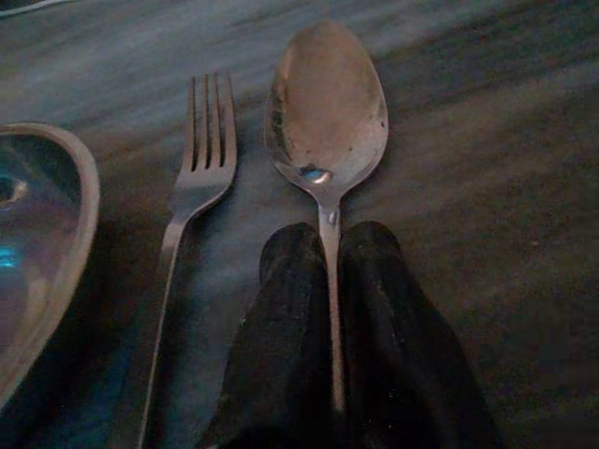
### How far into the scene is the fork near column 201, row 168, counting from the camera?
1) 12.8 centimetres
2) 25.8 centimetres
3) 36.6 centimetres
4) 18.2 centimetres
1) 12.8 centimetres

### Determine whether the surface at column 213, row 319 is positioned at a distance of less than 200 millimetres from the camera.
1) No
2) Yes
2) Yes

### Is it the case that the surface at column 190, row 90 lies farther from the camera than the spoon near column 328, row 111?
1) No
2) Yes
2) Yes

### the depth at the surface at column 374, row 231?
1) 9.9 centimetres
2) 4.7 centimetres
1) 9.9 centimetres

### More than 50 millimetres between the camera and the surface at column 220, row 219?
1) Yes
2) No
1) Yes

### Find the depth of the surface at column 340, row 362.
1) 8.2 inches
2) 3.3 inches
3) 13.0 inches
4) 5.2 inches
2) 3.3 inches

